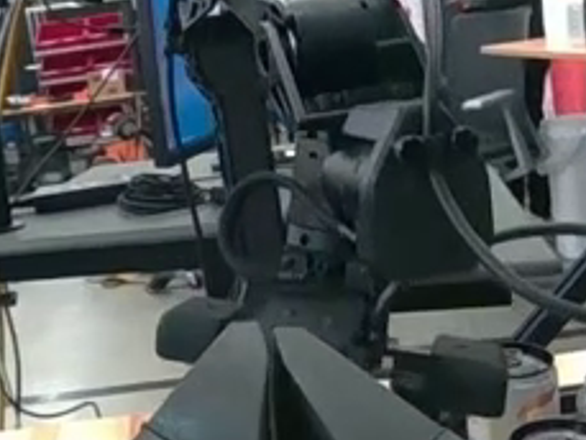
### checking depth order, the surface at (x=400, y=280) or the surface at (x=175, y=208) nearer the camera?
the surface at (x=400, y=280)

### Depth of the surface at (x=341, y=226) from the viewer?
408 millimeters

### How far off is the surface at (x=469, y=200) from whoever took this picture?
370 millimeters

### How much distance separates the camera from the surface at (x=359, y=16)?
419 millimeters

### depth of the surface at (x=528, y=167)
3640 millimeters

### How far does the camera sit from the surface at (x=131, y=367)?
3185 millimeters

